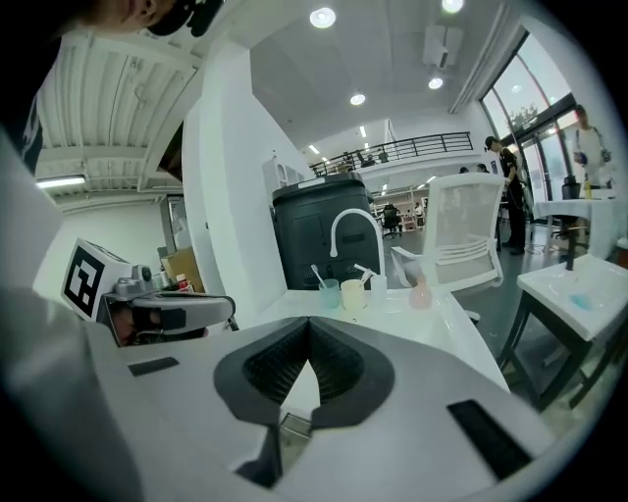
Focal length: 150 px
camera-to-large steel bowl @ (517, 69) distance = not found
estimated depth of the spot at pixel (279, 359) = 69 mm
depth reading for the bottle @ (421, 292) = 445 mm
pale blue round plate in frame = no
